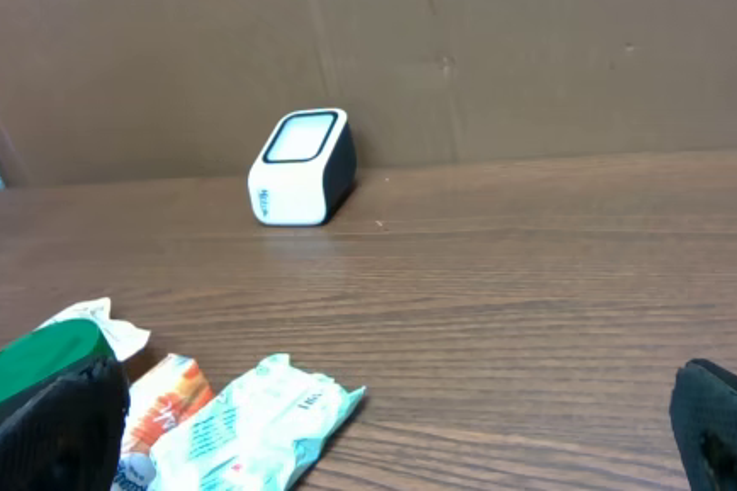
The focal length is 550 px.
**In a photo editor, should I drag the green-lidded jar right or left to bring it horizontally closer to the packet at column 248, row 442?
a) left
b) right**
b

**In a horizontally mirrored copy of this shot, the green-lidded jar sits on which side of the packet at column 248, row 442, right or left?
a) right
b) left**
a

